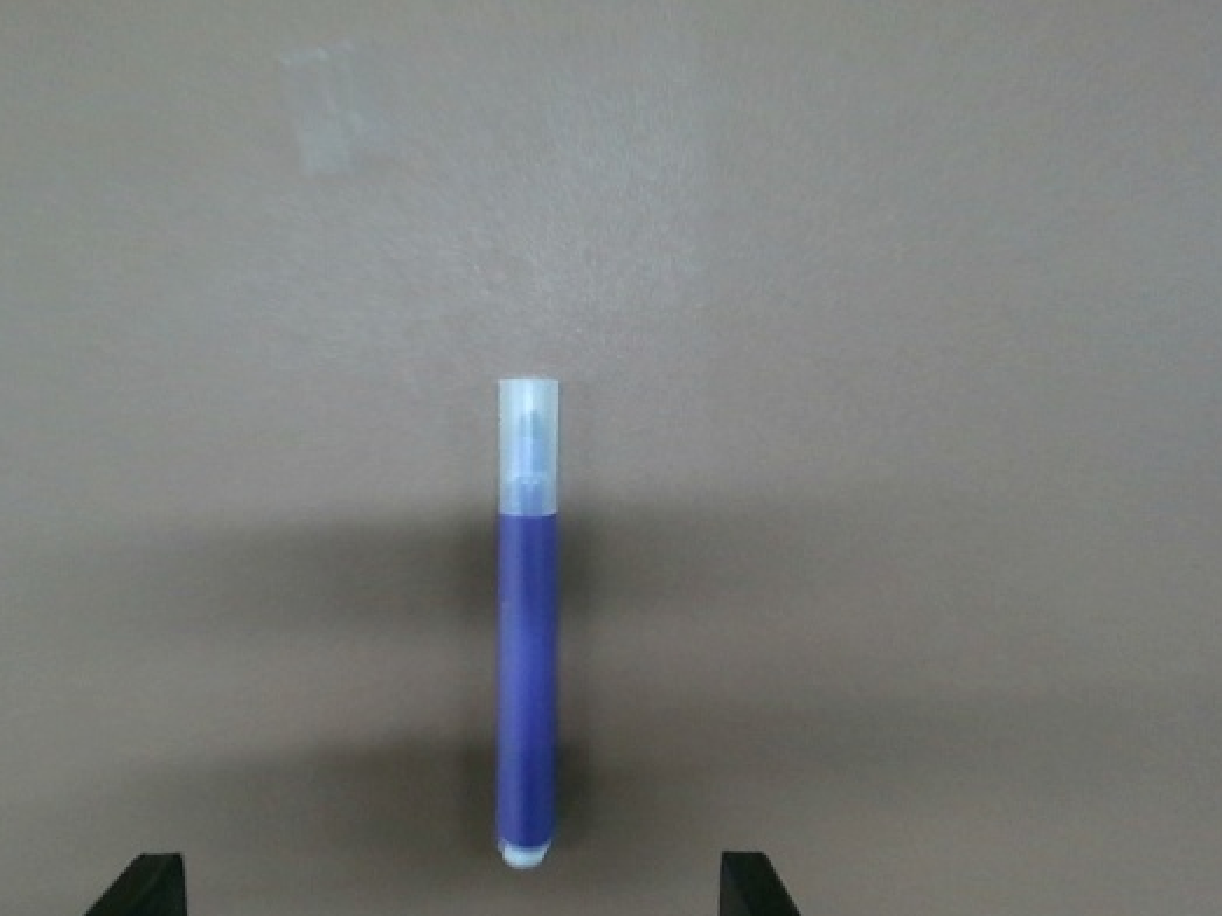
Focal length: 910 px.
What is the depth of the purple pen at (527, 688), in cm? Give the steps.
Actual size ≈ 13.3 cm
Endpoints: (526, 868), (529, 379)
Size in the image = sqrt((529 - 526)^2 + (868 - 379)^2) = 489 px
Distance = focal length * actual size / size in the image = 910 * 13.3 / 489 = 24.8 cm
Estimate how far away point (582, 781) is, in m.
0.25
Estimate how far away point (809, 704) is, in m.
0.25
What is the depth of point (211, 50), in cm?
22.4
